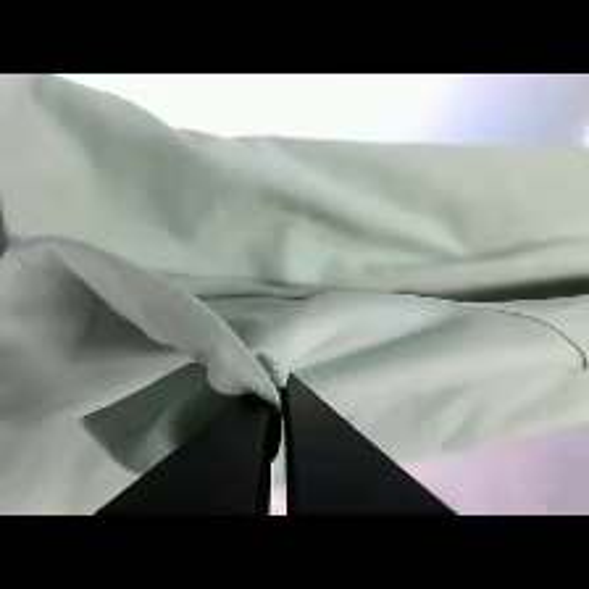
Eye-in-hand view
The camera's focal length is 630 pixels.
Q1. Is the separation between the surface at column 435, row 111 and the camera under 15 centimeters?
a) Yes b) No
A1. b

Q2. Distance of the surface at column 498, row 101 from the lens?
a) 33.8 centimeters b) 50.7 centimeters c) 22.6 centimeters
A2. a

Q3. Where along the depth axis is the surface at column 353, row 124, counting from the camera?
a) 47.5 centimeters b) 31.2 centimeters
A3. b

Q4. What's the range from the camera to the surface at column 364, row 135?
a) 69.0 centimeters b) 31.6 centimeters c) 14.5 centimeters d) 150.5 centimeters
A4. b

